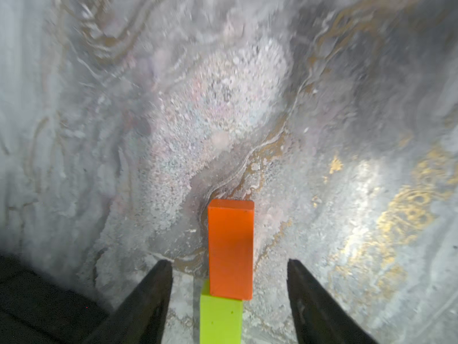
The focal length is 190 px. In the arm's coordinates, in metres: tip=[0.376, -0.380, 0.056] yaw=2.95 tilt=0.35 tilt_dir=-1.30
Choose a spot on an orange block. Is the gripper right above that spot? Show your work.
Orange block: at (230, 248)
Spot straight below the gripper: (237, 240)
Gap right in the image ≈ -0.004 m
Gap up in the image ≈ -0.006 m
Image right, in the arm's axes = (cos(yaw), sin(yaw)) = (cos(2.95), sin(2.95)) = (-0.982, 0.190)
Image up, in the arm's axes = (-sin(yaw), cos(yaw)) = (-0.190, -0.982)
Move = gap right × image right + gap up × image up = -0.004 × (-0.982, 0.190) + (-0.006) × (-0.190, -0.982) = (0.005, 0.005) m
New position = tip + move = (0.376, -0.380) + (0.005, 0.005) = (0.381, -0.375) m
Length of the move = √(0.005² + 0.005²) = 0.007 m
Lined up (within 0.02 m)? 0.007 < 0.02, so yes
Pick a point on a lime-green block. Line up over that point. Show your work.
Lime-green block: at (220, 318)
Spot straight below the gripper: (237, 240)
Gap right in the image ≈ -0.011 m
Gap up in the image ≈ -0.057 m
Image right, in the arm's axes = (cos(yaw), sin(yaw)) = (cos(2.95), sin(2.95)) = (-0.982, 0.190)
Image up, in the arm's axes = (-sin(yaw), cos(yaw)) = (-0.190, -0.982)
Move = gap right × image right + gap up × image up = -0.011 × (-0.982, 0.190) + (-0.057) × (-0.190, -0.982) = (0.022, 0.054) m
New position = tip + move = (0.376, -0.380) + (0.022, 0.054) = (0.398, -0.326) m
Length of the move = √(0.022² + 0.054²) = 0.058 m
Already lined up (within 0.02 m)? 0.058 ≥ 0.02, so no
